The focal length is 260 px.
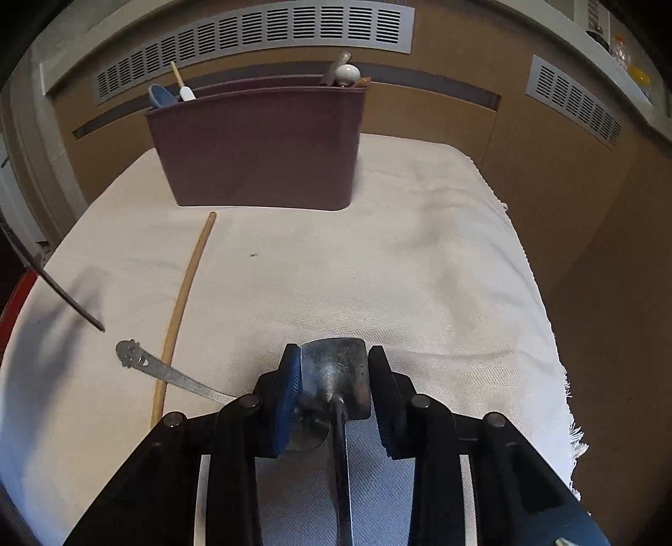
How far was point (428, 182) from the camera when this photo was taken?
24.5cm

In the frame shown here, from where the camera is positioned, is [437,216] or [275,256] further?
[437,216]

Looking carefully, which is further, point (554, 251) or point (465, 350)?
point (554, 251)

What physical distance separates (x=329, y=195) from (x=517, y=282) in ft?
0.534

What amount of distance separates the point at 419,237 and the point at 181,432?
19.0 centimetres

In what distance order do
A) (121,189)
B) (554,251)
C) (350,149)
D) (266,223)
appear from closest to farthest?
(350,149) → (266,223) → (121,189) → (554,251)

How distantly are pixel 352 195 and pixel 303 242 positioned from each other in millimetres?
76

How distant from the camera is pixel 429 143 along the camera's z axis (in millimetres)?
322

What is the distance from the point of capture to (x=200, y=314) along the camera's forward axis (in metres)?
0.145

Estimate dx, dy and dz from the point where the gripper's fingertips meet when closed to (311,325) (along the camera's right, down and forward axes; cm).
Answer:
(-1.4, -1.4, 1.5)

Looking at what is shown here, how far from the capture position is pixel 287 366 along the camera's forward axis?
0.096m

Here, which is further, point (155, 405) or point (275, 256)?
point (275, 256)

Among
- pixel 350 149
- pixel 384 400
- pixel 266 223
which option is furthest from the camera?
pixel 266 223

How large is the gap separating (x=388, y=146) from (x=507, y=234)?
199 millimetres

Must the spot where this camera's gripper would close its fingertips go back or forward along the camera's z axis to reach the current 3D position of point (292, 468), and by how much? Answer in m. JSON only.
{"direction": "back", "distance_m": 0.033}

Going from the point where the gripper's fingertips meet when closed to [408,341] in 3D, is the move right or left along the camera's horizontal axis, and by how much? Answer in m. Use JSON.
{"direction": "right", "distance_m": 0.040}

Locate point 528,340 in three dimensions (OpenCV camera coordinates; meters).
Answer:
(0.125, 0.036, 0.129)

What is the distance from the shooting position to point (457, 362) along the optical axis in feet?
0.419

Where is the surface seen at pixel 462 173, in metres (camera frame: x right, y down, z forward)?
(0.152, -0.133, 0.261)

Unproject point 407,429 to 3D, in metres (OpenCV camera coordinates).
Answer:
(0.023, 0.045, 0.069)

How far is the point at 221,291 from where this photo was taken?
0.157 meters

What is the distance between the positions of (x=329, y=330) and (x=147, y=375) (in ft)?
0.375

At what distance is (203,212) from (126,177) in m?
0.241

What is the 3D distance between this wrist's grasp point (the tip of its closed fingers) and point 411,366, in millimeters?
40

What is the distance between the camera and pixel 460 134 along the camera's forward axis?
318 mm

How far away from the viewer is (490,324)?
0.137 m

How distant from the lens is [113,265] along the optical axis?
0.169 metres
